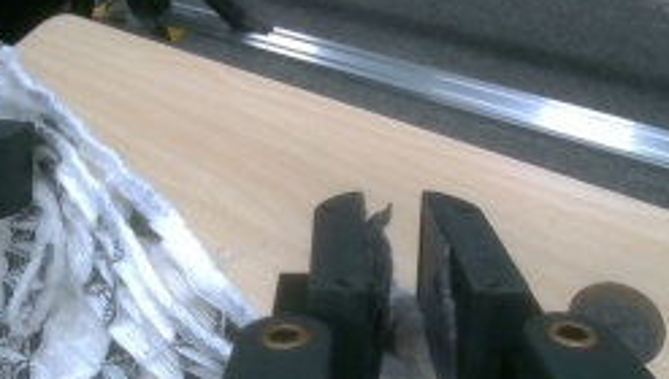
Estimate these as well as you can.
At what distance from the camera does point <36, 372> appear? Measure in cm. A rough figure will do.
about 11 cm
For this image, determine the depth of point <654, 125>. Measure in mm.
about 1164 mm
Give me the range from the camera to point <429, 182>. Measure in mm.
about 390 mm
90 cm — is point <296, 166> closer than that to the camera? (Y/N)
Y
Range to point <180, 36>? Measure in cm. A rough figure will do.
about 157 cm
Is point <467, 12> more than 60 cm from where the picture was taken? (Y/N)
Y
